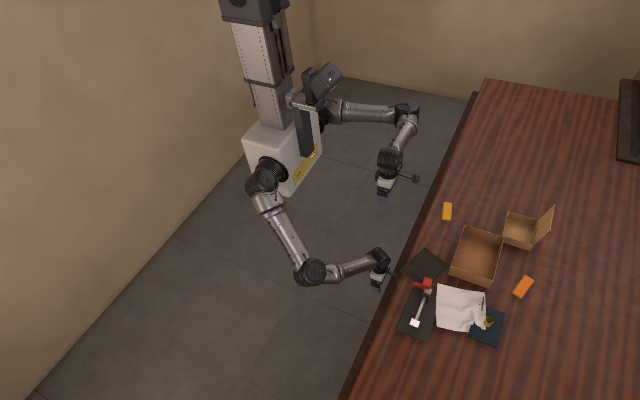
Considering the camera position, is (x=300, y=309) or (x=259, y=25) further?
(x=300, y=309)

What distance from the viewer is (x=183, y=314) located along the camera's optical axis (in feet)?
8.09

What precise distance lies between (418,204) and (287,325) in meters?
1.30

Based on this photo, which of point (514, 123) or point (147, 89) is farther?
point (147, 89)

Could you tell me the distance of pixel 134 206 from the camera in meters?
2.50

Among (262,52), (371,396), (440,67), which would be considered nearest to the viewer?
(262,52)

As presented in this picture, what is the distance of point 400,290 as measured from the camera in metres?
1.52

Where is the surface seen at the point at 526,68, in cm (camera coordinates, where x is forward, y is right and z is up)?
(317.2, 170.9, 108.8)

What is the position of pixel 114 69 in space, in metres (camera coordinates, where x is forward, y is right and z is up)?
(2.098, -1.125, 0.714)

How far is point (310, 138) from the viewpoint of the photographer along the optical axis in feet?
4.88

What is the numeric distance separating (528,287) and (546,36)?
236.2cm

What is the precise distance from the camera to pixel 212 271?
2.66m

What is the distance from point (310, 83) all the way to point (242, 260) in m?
1.76

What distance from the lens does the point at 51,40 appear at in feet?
5.84

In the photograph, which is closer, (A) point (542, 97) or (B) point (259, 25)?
(B) point (259, 25)

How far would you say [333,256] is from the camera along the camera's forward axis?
2644 mm

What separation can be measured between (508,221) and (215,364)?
5.802 ft

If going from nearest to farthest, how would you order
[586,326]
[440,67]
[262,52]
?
[262,52]
[586,326]
[440,67]

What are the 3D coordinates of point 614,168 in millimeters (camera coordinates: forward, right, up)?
(1821, 1399, 150)

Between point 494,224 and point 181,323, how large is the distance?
192.5 centimetres

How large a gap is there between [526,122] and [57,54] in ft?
7.88

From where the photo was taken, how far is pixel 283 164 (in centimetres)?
143.1

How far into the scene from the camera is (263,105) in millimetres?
1382
